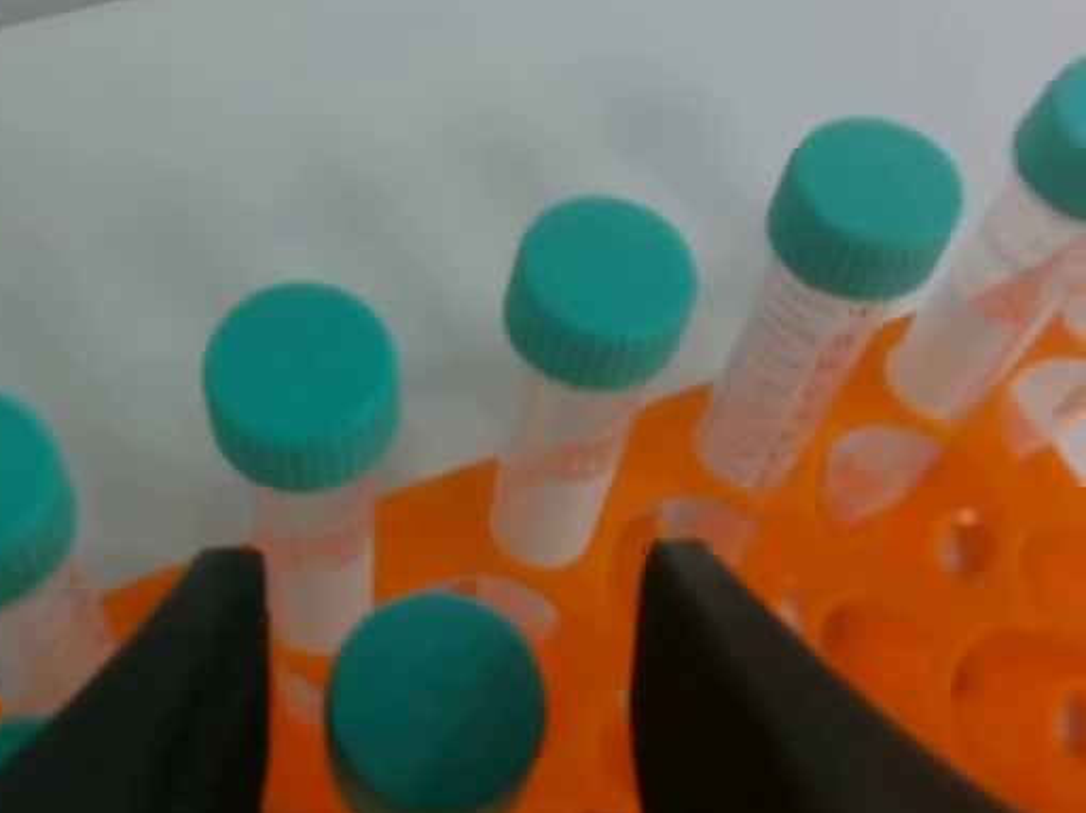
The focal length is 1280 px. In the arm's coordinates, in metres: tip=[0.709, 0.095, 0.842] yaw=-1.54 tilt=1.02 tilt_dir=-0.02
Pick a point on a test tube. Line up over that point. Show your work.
Test tube: at (437, 725)
Spot straight below the gripper: (455, 638)
Offset right in the image: about -0.002 m
Offset up in the image: about -0.013 m
Image right, in the arm's axes = (cos(yaw), sin(yaw)) = (cos(-1.54), sin(-1.54)) = (0.031, -1.000)
Image up, in the arm's axes = (-sin(yaw), cos(yaw)) = (1.000, 0.031)
Move = offset right * image right + offset up * image up = -0.002 * (0.031, -1.000) + (-0.013) * (1.000, 0.031) = (-0.013, 0.002) m
Target = tip + move = (0.709, 0.095) + (-0.013, 0.002) = (0.696, 0.097) m
Distance to move = sqrt((-0.013)^2 + 0.002^2) = 0.013 m
Lined up already (within 0.02 m)? 0.013 < 0.02, so yes
